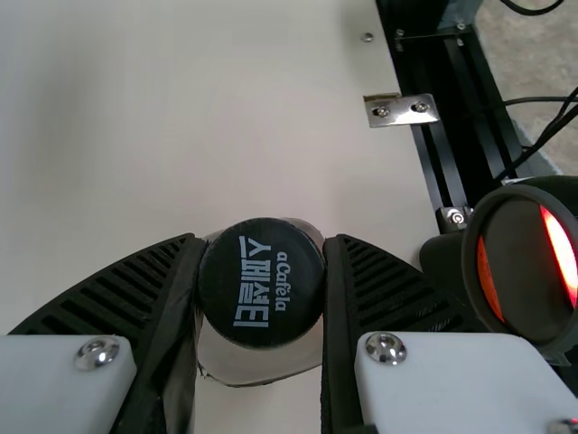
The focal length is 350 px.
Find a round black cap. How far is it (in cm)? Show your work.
Location: (262, 273)
Endpoints: (261, 218), (261, 347)
Span in the image = 347 - 218 = 129 px
Physical span ≈ 3.8 cm
Depth = focal length × physical span / span in the image = 350 × 3.8 / 129 = 10.3 cm
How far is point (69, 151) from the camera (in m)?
0.341
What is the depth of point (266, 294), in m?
0.103
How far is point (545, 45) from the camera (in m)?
1.346
